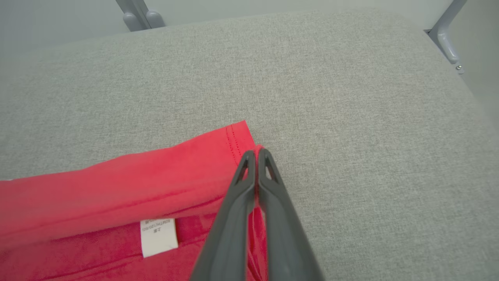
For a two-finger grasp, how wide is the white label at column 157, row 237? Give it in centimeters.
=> 2.8 centimeters
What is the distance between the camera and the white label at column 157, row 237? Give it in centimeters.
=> 14.7 centimeters
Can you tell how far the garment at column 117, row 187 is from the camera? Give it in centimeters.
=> 16.0 centimeters
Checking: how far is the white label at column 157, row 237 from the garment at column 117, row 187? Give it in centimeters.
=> 5.6 centimeters
